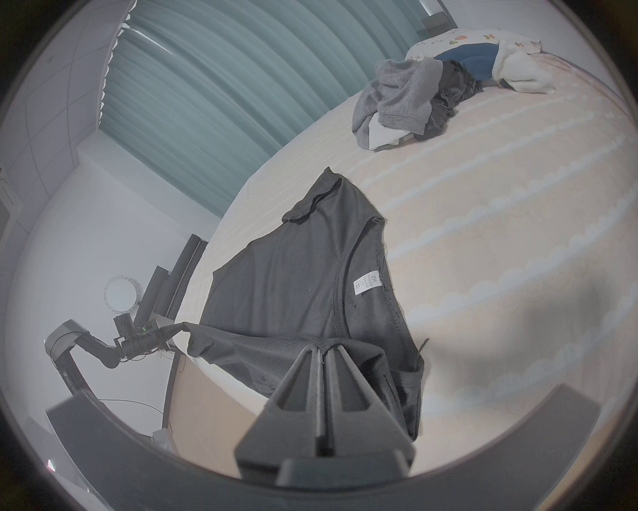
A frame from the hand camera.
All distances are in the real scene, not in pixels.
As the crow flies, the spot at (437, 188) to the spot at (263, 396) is 36.4 cm.
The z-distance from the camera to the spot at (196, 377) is 124.0 cm.
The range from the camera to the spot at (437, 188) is 18.6 cm.
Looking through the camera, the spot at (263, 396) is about 19.2 cm away.
